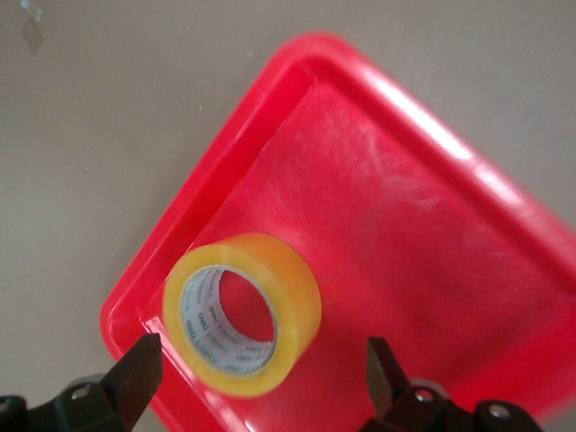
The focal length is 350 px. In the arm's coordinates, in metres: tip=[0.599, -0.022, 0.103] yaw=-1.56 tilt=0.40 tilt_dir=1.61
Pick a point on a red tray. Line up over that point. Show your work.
Red tray: pixel (430, 254)
Where the gripper would land: (330, 279)
Error right in the image ≈ 0.070 m
Error up in the image ≈ 0.025 m
Image right, in the arm's axes = (cos(yaw), sin(yaw)) = (cos(-1.56), sin(-1.56)) = (0.011, -1.000)
Image up, in the arm's axes = (-sin(yaw), cos(yaw)) = (1.000, 0.011)
Move = error right × image right + error up × image up = 0.070 × (0.011, -1.000) + 0.025 × (1.000, 0.011) = (0.026, -0.070) m
Target = tip + move = (0.599, -0.022) + (0.026, -0.070) = (0.625, -0.092) m
Length of the move = √(0.026² + (-0.070)²) = 0.075 m
Lined up before the move (within 0.02 m)? 0.075 ≥ 0.02, so no
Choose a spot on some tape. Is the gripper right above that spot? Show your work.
Tape: pixel (238, 364)
Where the gripper would land: (330, 279)
Error right in the image ≈ -0.062 m
Error up in the image ≈ -0.065 m
Image right, in the arm's axes = (cos(yaw), sin(yaw)) = (cos(-1.56), sin(-1.56)) = (0.011, -1.000)
Image up, in the arm's axes = (-sin(yaw), cos(yaw)) = (1.000, 0.011)
Move = error right × image right + error up × image up = -0.062 × (0.011, -1.000) + (-0.065) × (1.000, 0.011) = (-0.066, 0.061) m
Target = tip + move = (0.599, -0.022) + (-0.066, 0.061) = (0.533, 0.039) m
Length of the move = √((-0.066)² + 0.061²) = 0.090 m
Lined up (within 0.02 m)? 0.090 ≥ 0.02, so no
